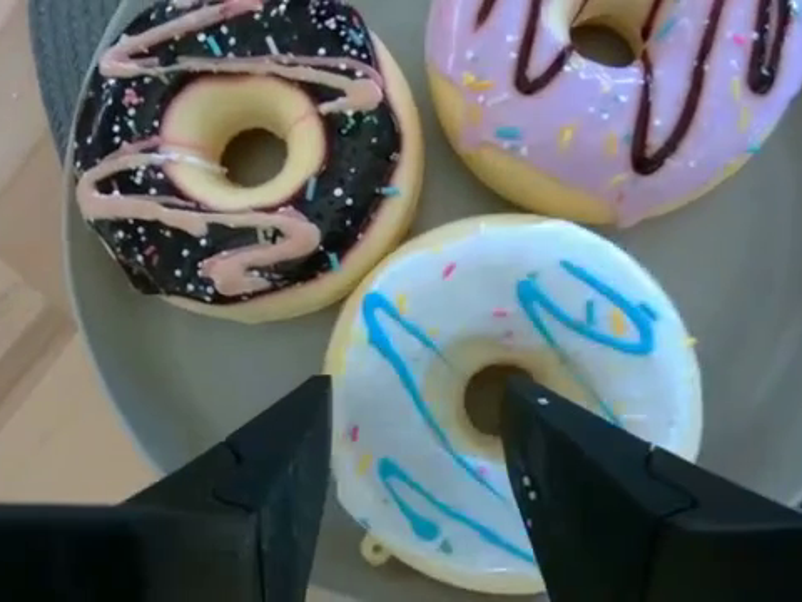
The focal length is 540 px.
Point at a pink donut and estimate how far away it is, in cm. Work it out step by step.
Location: (597, 141)
Edges: (438, 112), (782, 112)
Size in pixels = 782 - 438 = 344 px
Real size ≈ 7.5 cm
Depth = focal length * real size / size in pixels = 540 * 7.5 / 344 = 11.8 cm
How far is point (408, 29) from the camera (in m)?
0.148
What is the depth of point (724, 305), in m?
0.135
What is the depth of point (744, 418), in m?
0.125
